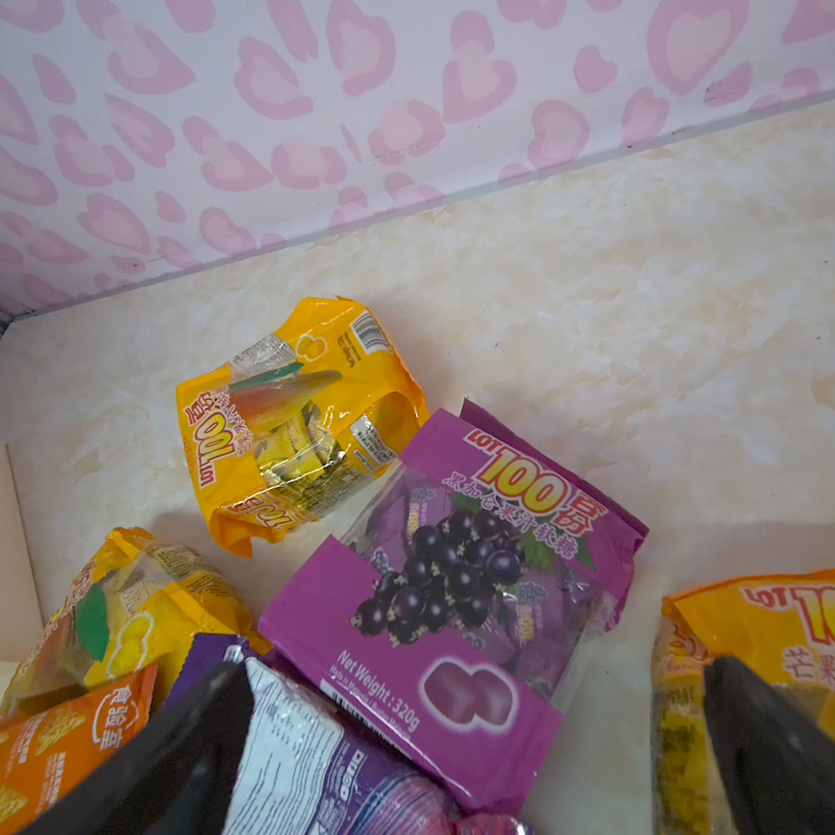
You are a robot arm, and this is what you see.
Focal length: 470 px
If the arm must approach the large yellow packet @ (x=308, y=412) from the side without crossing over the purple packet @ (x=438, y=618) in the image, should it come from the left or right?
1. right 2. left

2

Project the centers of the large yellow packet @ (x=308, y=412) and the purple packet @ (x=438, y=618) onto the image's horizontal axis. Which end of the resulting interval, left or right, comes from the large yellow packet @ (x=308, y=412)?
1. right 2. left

2

